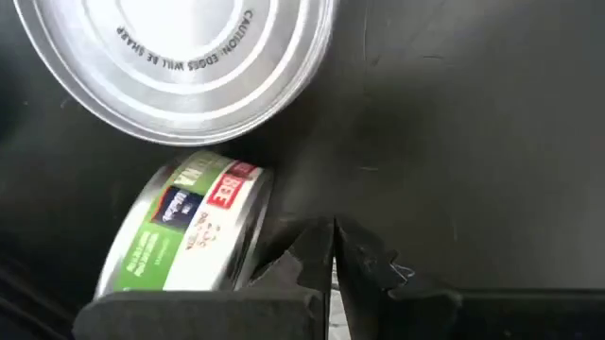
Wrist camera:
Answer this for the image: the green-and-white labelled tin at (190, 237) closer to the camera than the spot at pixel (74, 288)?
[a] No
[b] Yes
[b] Yes
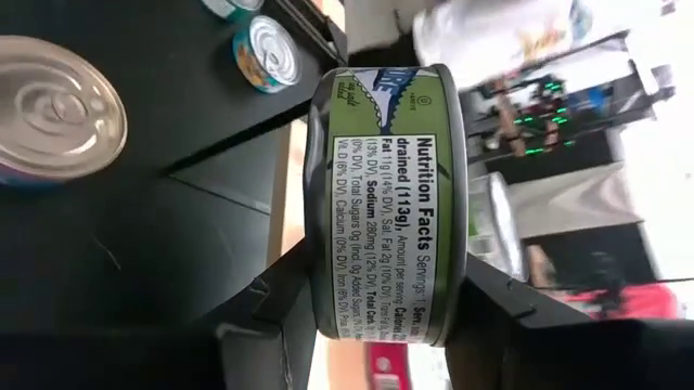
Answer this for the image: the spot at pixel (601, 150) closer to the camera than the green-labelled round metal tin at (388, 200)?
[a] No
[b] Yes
[a] No
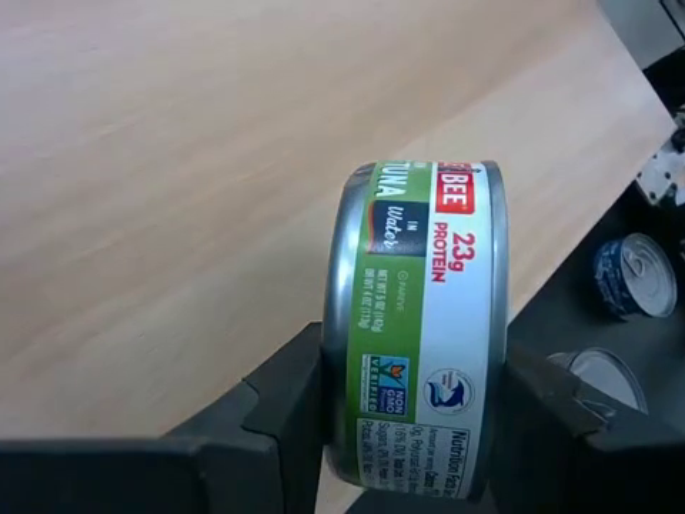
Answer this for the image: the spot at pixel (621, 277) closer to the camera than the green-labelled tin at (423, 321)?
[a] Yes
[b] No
[b] No
